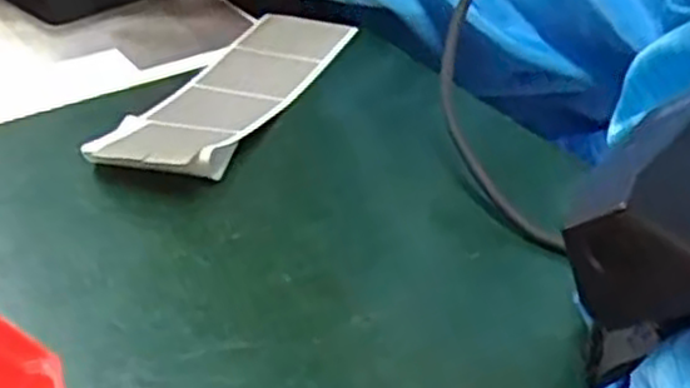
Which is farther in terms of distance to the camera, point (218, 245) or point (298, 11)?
point (298, 11)

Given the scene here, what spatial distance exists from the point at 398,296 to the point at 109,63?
0.748 ft

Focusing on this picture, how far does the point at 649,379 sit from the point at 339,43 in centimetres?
31.5

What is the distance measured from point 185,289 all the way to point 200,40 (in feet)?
0.66

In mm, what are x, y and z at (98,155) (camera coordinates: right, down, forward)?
(-102, -16, 360)

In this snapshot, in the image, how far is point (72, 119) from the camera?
41.0 cm

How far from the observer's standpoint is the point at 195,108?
40.7 cm

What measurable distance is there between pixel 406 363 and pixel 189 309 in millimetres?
75

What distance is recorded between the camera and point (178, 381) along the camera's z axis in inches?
10.70

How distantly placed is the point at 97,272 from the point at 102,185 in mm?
59

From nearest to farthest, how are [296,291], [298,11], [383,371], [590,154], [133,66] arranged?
1. [383,371]
2. [296,291]
3. [133,66]
4. [298,11]
5. [590,154]

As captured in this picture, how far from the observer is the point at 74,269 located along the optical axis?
311 millimetres

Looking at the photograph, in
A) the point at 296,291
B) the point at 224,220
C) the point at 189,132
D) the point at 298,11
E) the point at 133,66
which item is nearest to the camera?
the point at 296,291

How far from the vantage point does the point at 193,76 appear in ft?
1.47

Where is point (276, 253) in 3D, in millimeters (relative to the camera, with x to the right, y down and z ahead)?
(-26, 22, 327)

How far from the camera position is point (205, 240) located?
33.5 cm

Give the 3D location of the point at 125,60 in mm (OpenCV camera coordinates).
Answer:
(-113, -69, 452)

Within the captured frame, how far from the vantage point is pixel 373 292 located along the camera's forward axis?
1.016 ft

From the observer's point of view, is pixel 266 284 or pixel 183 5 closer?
pixel 266 284

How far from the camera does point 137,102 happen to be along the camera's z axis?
433 millimetres

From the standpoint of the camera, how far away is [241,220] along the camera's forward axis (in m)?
0.34

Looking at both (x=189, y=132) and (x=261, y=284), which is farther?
(x=189, y=132)
